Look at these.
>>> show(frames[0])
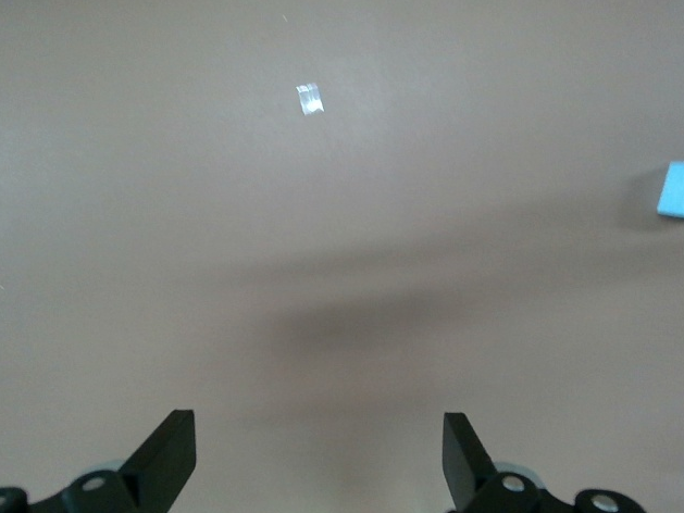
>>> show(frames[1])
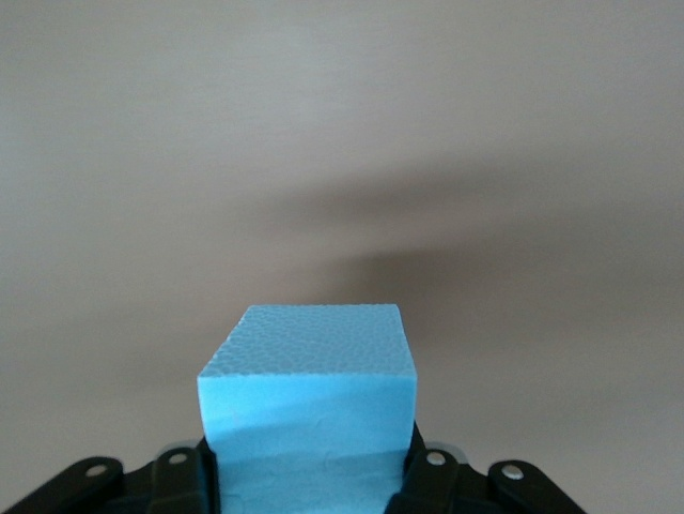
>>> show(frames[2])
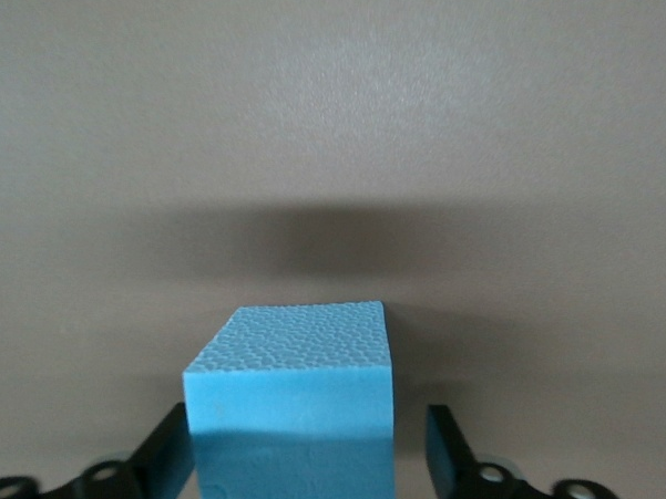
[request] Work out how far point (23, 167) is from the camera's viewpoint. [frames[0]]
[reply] 521 millimetres
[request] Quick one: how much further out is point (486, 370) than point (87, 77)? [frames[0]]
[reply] 78 millimetres
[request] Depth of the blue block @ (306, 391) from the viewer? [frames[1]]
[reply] 121 millimetres
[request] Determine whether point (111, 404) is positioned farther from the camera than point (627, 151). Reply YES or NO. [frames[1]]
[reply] YES
